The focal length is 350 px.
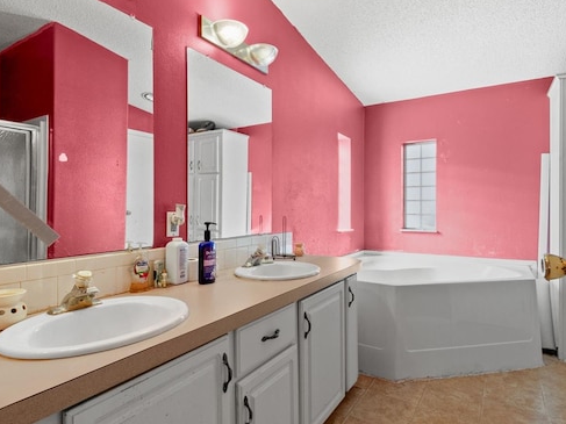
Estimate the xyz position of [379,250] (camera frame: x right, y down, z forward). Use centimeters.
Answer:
(112, 45, 414)

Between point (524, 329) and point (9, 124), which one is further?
point (524, 329)

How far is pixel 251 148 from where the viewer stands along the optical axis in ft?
7.34

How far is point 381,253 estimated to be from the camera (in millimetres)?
3983

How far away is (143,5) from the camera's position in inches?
60.0

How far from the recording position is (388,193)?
4126 millimetres

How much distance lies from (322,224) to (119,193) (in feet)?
6.83

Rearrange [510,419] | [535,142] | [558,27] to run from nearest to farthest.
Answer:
[510,419] → [558,27] → [535,142]

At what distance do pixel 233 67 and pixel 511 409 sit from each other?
8.47 feet

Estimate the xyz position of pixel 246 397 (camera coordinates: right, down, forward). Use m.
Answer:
(-0.12, 0.63, 1.17)

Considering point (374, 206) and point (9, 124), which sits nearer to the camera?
point (9, 124)

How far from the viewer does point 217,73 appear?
77.2 inches

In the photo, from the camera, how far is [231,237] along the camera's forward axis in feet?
6.59

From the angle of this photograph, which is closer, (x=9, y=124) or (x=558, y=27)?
(x=9, y=124)

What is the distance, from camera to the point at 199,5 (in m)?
1.83

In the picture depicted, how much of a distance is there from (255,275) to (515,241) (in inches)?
115

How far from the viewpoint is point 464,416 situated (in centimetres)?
201

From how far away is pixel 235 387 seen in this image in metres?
1.14

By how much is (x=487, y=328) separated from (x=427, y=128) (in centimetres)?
221

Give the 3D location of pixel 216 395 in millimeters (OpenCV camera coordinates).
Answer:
(-200, 554, 1044)

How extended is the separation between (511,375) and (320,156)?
2192mm

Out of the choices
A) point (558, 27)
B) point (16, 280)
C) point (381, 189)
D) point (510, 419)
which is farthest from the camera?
point (381, 189)

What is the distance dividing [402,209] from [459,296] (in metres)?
1.63
